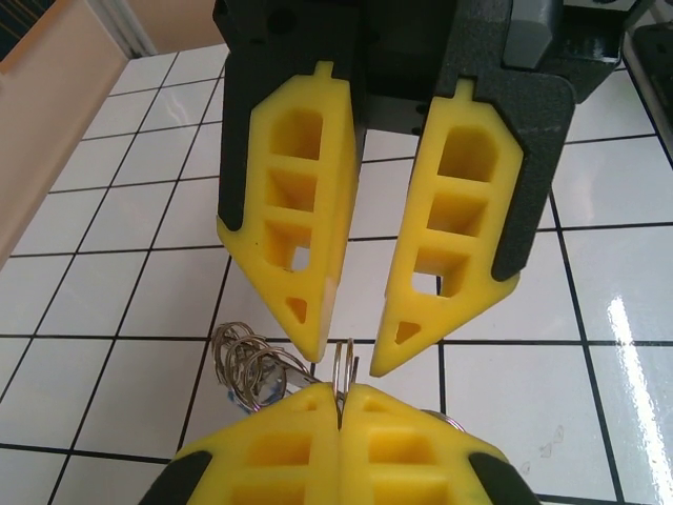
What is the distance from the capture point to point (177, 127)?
0.56m

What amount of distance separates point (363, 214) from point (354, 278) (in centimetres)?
7.1

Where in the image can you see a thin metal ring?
(343, 363)

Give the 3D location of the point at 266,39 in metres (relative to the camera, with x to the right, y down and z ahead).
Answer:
(-0.015, -0.046, 0.089)

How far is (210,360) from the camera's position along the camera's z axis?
35.6cm

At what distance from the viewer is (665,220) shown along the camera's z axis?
328 mm

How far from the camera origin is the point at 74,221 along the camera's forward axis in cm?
50.1

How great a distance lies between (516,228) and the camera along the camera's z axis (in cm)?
8.3

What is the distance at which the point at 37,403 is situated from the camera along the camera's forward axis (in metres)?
0.37

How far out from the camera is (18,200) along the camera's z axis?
540mm

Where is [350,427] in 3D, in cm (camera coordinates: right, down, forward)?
(0.3, 3.0, 7.2)

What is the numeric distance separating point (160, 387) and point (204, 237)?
0.16 metres

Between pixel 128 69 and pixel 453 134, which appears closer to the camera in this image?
pixel 453 134

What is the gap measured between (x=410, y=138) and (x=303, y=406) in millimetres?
405

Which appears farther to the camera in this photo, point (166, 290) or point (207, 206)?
point (207, 206)

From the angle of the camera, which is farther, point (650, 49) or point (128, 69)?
point (128, 69)

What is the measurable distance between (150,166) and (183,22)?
0.35m

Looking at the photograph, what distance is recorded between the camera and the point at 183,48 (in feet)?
2.47
